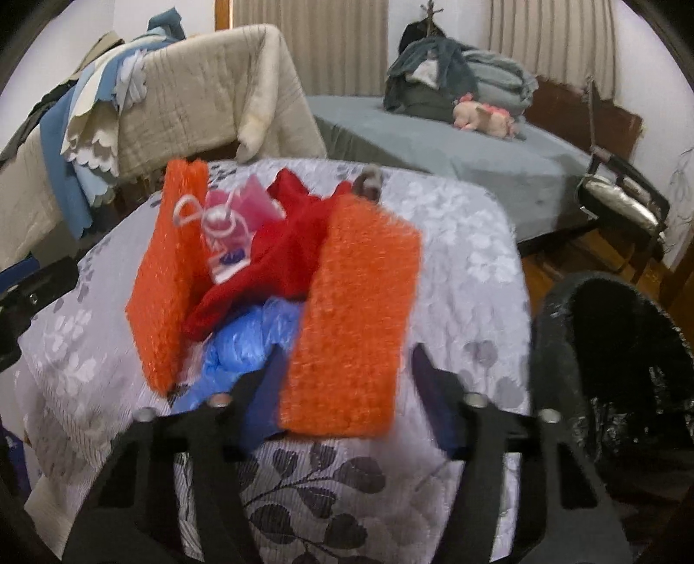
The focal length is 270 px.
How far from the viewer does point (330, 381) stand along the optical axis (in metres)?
0.116

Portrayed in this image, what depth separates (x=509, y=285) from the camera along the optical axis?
0.686ft

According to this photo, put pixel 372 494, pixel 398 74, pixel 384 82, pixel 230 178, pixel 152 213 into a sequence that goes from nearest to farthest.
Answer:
1. pixel 372 494
2. pixel 152 213
3. pixel 230 178
4. pixel 398 74
5. pixel 384 82

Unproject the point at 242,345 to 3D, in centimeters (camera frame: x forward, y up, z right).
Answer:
(12.6, -3.1, -5.4)

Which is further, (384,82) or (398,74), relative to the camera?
(384,82)

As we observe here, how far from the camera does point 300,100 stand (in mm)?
494

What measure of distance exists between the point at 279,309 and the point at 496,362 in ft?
0.478

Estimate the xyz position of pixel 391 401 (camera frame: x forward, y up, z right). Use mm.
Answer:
(127, -60, 22)

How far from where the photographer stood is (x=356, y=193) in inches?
8.36

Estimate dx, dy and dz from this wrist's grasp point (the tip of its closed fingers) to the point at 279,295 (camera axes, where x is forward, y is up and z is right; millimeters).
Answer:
(17, 31, -40)

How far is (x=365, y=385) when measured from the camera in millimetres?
122

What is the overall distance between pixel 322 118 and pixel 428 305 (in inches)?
49.29

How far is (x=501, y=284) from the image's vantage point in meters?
0.209

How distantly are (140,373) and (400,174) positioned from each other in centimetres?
40.5

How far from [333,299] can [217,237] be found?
7.0cm

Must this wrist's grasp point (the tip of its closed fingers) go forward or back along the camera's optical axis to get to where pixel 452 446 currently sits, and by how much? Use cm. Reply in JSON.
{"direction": "back", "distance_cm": 7.0}

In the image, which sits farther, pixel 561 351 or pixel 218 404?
pixel 561 351

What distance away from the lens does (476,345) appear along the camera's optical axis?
0.555 ft

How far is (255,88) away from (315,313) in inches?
19.15

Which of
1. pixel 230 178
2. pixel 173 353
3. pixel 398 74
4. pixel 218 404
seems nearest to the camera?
pixel 218 404

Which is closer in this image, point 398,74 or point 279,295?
point 279,295

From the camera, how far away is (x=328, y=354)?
4.65 inches

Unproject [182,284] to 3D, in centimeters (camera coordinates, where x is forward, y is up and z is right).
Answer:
(12.7, 0.0, -9.2)

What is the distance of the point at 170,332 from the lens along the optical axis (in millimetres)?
127

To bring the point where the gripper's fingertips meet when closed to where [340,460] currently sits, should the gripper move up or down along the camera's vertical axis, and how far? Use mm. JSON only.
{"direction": "down", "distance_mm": 58}

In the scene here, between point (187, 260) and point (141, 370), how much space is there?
0.110m

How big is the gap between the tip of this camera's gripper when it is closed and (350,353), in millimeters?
7
